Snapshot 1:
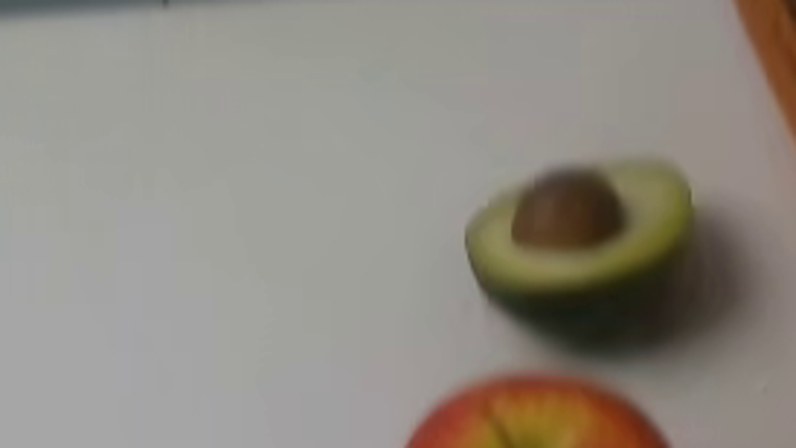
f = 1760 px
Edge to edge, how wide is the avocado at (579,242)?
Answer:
2.6 inches.
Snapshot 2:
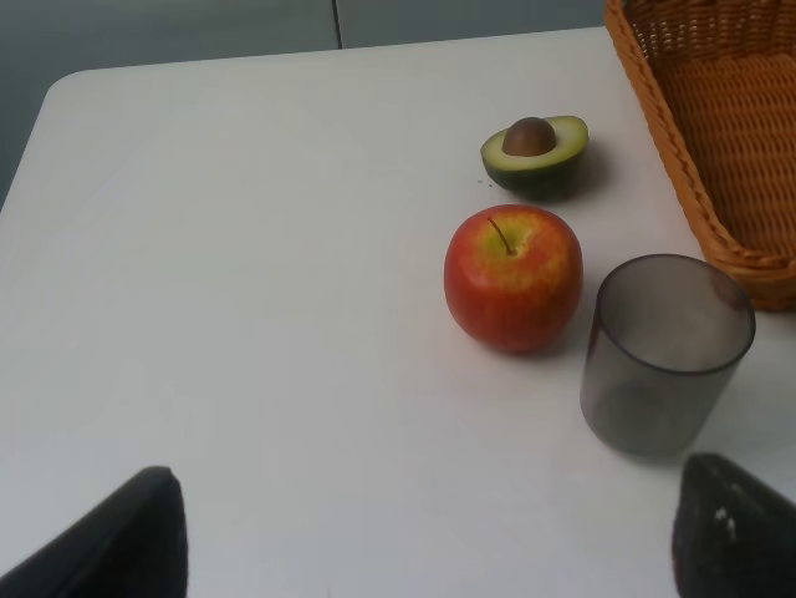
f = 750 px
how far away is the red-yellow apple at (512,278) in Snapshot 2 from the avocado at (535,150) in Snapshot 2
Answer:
5.3 inches.
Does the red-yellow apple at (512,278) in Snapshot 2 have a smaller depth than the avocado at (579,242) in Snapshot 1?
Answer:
Yes.
